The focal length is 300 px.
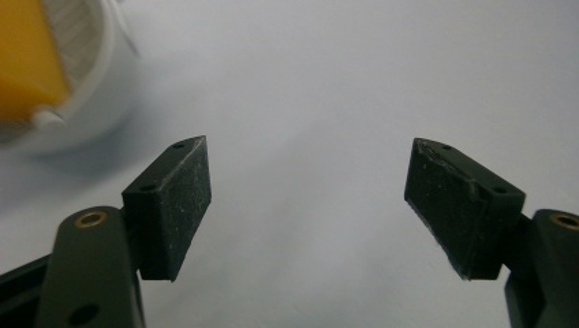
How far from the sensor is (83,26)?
160mm

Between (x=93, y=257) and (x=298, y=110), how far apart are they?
0.527 feet

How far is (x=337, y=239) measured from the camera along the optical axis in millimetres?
169

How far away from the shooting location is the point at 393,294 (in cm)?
16.0

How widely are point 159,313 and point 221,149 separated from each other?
0.305ft

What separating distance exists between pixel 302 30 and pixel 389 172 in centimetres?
13.1

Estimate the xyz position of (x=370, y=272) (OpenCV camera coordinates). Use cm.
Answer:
(4.5, 6.0, 16.3)

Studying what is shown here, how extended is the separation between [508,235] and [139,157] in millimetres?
175

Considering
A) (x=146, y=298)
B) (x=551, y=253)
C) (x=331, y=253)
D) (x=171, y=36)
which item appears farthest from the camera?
(x=171, y=36)

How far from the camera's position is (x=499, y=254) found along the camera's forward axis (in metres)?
0.08

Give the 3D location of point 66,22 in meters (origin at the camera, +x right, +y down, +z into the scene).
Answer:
(-0.123, -0.078, 0.162)

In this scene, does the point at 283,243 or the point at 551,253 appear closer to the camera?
the point at 551,253

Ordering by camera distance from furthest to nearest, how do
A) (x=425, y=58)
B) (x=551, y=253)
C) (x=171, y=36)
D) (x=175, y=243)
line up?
(x=425, y=58)
(x=171, y=36)
(x=175, y=243)
(x=551, y=253)

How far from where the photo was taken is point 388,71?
23.1 cm

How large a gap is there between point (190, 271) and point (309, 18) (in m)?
0.21

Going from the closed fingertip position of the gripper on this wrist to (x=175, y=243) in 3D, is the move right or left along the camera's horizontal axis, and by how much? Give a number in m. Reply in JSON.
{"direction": "left", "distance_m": 0.036}

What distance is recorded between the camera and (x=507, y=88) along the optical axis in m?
0.24

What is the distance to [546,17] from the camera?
29.3cm

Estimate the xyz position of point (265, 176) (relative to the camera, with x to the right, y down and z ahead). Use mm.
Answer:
(-14, 8, 179)

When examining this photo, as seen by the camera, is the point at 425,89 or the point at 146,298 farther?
the point at 425,89

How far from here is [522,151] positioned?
0.713 ft

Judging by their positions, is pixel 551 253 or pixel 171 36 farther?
pixel 171 36

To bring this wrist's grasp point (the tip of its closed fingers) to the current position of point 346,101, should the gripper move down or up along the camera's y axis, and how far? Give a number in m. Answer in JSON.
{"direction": "up", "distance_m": 0.040}

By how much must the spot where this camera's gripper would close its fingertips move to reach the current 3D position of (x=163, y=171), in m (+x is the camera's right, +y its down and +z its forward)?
(-0.040, 0.007, -0.025)

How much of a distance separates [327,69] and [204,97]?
0.09m

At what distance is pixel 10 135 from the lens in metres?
0.13

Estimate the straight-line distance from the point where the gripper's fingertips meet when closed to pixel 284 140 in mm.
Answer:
85
